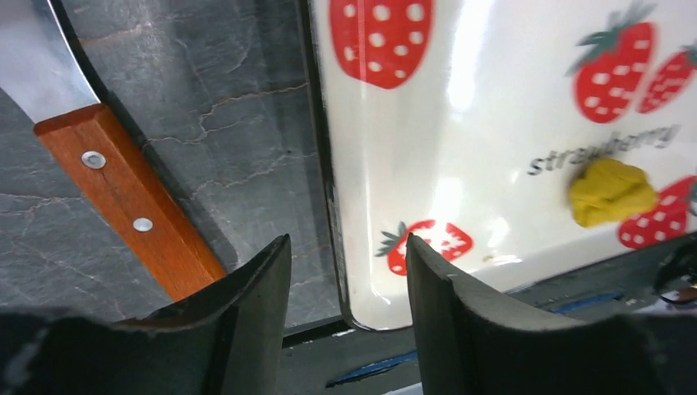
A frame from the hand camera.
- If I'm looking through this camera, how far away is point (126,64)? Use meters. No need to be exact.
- That's 0.12 meters.
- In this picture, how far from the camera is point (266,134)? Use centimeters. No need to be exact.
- Around 15 centimeters.
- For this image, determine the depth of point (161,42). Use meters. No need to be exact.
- 0.12 meters from the camera.
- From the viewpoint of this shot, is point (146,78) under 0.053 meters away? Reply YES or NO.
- NO.
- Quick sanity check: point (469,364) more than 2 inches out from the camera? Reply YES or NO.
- YES.
